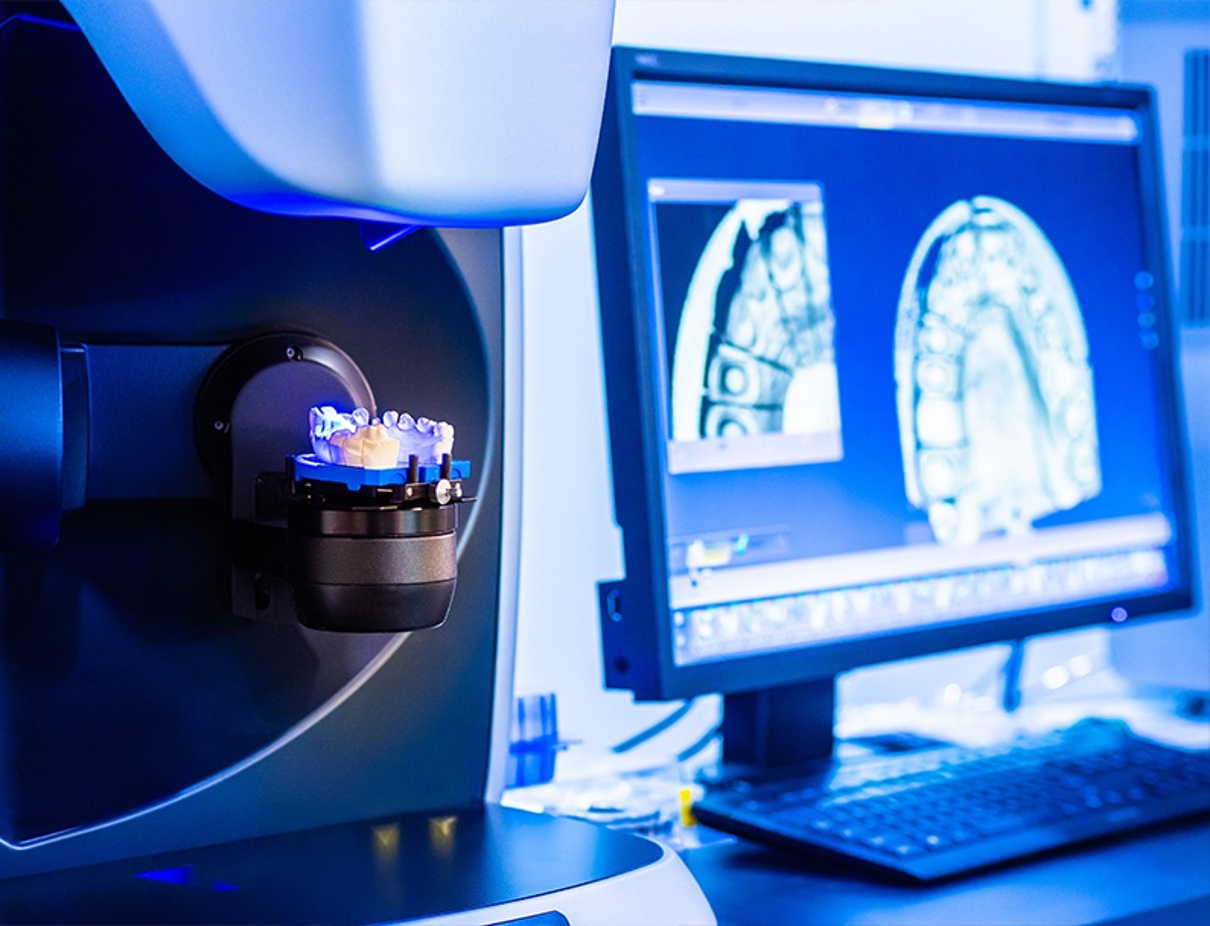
the depth at the computer monitor? A rough figure will do. ~1.4 metres
Which is closer: the blue mounting block, the monitor stand? the blue mounting block
Quick one: depth of the dental model at (376, 439)? A rough figure will do. ~1.0 metres
Between the blue mounting block at (373, 475) and the monitor stand at (778, 727), what's the distance? A rough figure will do. ~0.5 metres
